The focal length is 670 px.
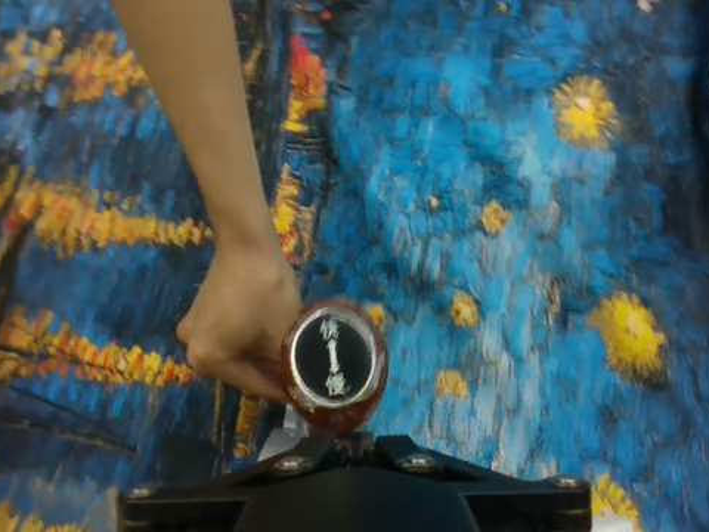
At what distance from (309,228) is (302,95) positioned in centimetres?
11.9

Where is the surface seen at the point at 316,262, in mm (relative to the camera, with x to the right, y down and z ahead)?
(-30, -3, 525)

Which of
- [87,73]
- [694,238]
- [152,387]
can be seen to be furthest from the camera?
[87,73]

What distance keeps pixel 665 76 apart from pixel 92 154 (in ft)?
1.566

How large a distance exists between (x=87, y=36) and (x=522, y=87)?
15.52 inches

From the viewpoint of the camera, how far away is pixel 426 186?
0.528 m

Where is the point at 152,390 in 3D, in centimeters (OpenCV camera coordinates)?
(-15.4, 9.5, 51.6)

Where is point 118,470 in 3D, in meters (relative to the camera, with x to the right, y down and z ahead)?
(-0.175, 0.152, 0.504)

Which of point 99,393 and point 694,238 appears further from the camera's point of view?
point 99,393

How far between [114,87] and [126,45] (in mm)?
44

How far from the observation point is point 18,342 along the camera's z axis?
0.542 metres

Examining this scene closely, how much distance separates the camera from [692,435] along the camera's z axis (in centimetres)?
45.0

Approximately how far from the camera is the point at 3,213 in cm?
57.8

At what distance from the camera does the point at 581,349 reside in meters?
0.477

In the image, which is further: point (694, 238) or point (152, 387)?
point (152, 387)

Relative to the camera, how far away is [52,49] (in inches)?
24.39

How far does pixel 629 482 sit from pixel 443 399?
134 mm

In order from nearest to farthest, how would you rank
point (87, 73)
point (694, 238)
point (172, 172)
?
point (694, 238) < point (172, 172) < point (87, 73)

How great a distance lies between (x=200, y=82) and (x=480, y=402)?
286 millimetres

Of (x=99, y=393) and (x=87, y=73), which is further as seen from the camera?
(x=87, y=73)

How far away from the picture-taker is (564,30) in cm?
54.5

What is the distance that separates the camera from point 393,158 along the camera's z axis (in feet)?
1.766

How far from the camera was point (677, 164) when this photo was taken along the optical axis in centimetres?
50.1
